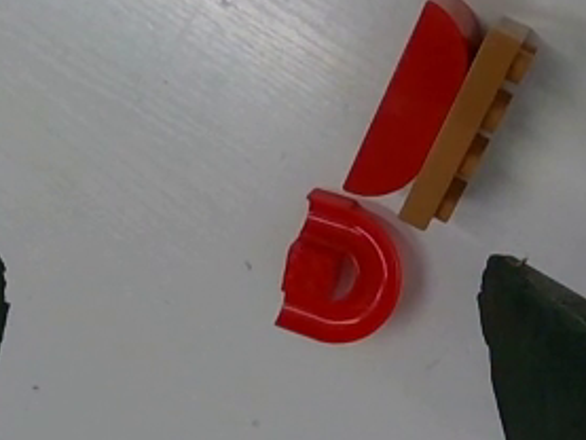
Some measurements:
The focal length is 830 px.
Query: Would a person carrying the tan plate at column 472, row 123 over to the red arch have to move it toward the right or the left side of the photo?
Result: left
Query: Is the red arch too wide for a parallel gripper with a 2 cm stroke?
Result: Yes
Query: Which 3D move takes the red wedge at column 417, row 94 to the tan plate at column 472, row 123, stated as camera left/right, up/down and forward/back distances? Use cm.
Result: right by 1.5, down by 0.9 and back by 0.4
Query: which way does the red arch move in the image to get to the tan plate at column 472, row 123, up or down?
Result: up
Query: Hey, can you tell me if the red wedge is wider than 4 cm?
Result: No
